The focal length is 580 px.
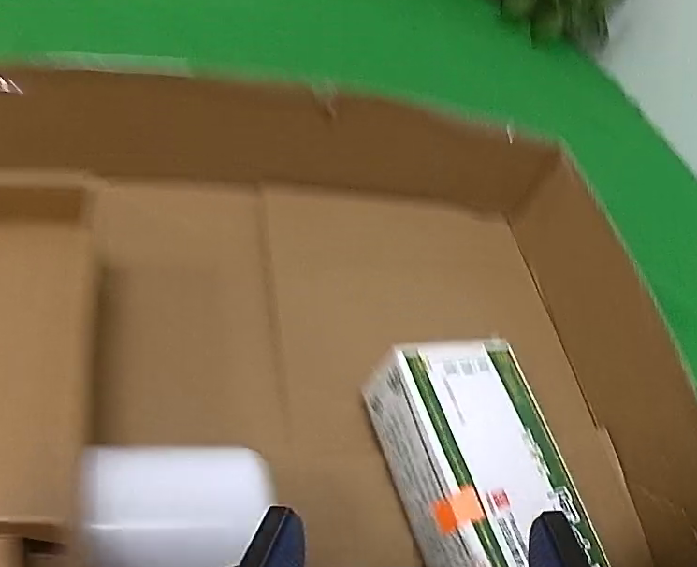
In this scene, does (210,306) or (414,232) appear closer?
(210,306)

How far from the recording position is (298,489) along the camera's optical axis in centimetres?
22.7

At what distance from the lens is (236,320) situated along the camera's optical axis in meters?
0.276

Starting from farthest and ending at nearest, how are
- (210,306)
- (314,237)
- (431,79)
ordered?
(431,79) > (314,237) > (210,306)

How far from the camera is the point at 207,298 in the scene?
0.280 meters

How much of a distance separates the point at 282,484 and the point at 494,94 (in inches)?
19.47

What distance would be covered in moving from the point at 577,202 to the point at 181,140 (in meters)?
0.238

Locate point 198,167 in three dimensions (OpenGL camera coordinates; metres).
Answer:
(-0.091, 0.071, -0.337)

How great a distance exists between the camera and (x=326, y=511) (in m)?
0.223

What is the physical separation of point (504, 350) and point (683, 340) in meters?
0.240

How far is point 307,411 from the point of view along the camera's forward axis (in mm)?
253

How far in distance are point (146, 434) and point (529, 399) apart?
0.166 m

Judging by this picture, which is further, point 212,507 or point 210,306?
point 210,306

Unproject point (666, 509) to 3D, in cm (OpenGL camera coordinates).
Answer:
(15.7, -10.9, -23.8)

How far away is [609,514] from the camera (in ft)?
0.835

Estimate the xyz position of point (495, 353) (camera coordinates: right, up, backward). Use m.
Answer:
(0.066, -0.031, -0.252)

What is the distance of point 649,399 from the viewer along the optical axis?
262mm

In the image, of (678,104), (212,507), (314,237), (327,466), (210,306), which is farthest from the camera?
(678,104)

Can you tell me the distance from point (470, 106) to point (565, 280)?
0.892 feet

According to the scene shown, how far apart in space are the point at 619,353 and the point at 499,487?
0.126 metres

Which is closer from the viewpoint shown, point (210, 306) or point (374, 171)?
point (210, 306)

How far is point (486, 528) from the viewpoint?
0.193 meters

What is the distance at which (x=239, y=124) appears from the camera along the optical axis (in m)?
0.326
